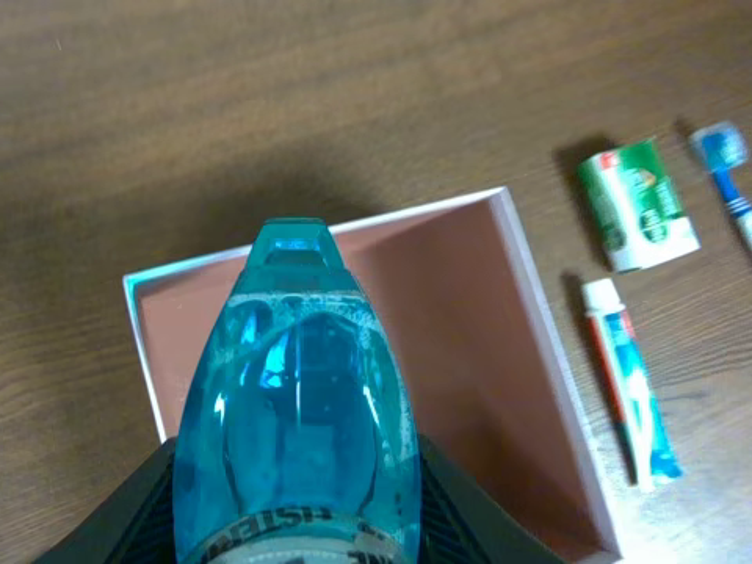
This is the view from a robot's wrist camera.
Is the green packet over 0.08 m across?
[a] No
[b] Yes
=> a
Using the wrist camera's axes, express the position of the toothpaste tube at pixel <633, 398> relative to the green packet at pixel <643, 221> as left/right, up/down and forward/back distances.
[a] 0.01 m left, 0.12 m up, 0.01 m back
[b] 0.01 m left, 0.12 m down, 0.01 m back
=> b
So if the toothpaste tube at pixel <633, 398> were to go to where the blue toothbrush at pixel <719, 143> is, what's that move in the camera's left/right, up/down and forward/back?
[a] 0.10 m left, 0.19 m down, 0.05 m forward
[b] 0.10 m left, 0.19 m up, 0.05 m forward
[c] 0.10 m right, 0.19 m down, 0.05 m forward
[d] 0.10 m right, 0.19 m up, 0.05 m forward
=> d
